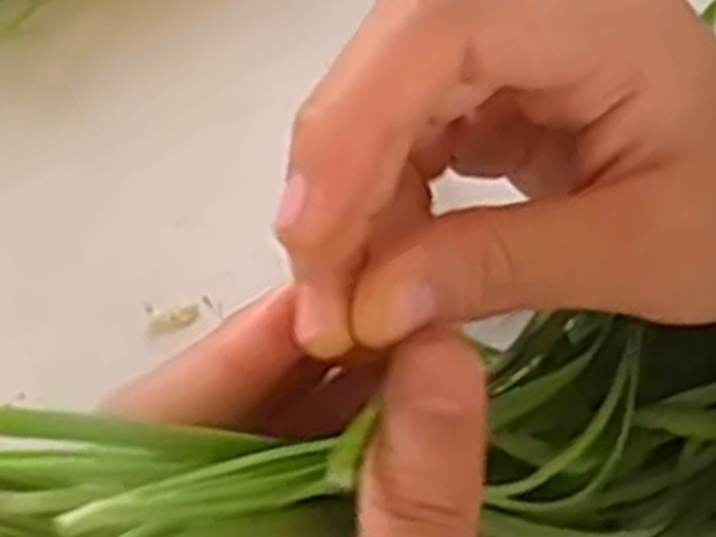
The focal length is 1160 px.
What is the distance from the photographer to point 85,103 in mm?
287

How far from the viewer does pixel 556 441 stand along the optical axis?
0.23 m

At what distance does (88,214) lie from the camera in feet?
0.91

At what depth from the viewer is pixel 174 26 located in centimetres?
29.6

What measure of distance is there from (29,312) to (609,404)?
0.429 feet

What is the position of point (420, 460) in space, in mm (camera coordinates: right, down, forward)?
(10, 30, 189)

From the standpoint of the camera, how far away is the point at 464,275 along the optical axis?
0.628 ft

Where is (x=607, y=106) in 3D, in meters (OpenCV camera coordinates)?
(0.043, -0.028, 0.199)

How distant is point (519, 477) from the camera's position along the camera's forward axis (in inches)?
8.76

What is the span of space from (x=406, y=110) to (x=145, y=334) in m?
0.11

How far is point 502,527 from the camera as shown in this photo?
0.710 ft

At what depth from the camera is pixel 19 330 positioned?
267 millimetres

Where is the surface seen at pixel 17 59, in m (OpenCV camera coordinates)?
(-0.086, -0.053, 0.289)

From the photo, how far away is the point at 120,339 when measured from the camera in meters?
0.27
